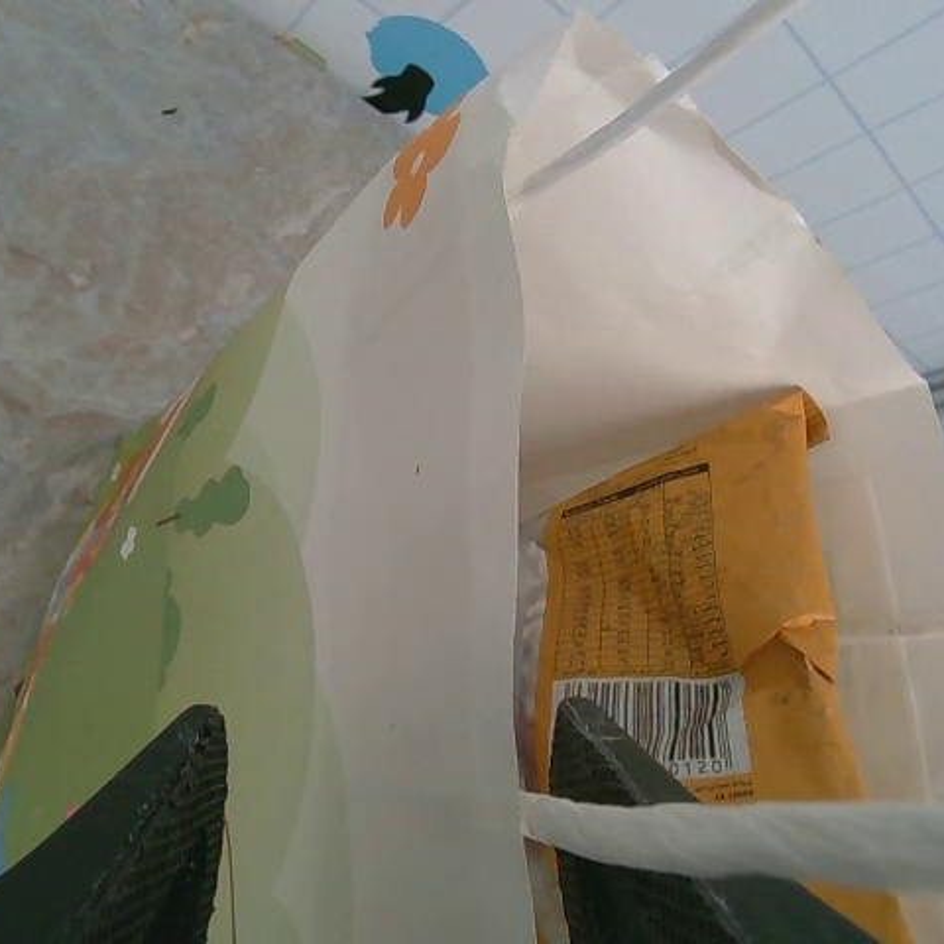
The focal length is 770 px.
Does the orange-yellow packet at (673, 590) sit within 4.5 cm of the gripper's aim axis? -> No
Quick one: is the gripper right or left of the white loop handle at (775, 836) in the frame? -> Left
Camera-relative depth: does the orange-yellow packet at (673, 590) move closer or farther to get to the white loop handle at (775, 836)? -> Closer
